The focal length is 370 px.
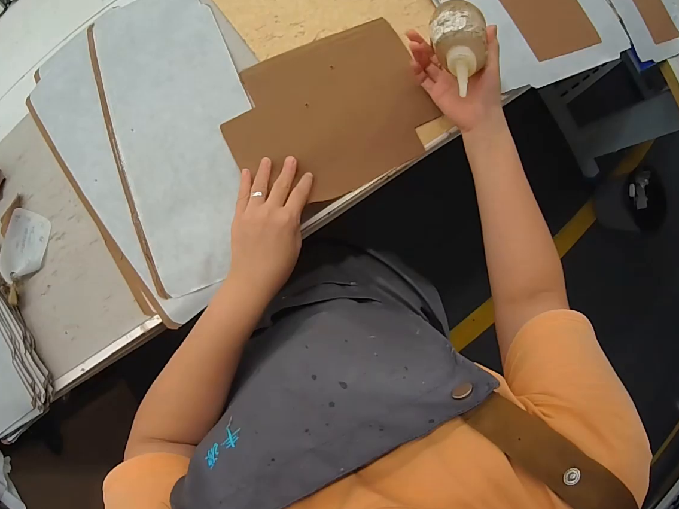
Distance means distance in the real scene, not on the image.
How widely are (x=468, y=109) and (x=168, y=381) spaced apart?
1.360ft

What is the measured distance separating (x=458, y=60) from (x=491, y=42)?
0.069 metres

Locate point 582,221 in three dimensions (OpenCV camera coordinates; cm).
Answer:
(93.0, -10.8, 117.5)

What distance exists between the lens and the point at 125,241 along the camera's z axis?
1.267ft

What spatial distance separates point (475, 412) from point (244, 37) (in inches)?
18.37

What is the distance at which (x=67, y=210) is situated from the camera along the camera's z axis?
0.380m

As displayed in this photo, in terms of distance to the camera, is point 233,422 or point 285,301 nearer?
point 233,422

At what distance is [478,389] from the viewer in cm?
21.6

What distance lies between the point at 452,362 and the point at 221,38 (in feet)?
1.451

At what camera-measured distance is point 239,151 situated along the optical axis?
40.0cm

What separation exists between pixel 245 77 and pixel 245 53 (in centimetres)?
3.6

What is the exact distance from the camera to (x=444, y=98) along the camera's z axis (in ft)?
1.238

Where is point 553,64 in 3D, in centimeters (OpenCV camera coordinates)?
(33.5, -27.7, 43.7)

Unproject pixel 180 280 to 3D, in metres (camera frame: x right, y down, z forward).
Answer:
(-0.180, 0.031, 0.391)

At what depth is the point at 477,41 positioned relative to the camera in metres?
0.308

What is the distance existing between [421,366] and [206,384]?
7.65 inches

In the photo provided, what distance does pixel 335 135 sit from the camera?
1.337 feet

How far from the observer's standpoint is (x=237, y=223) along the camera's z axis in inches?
14.21

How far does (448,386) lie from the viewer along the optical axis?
233mm
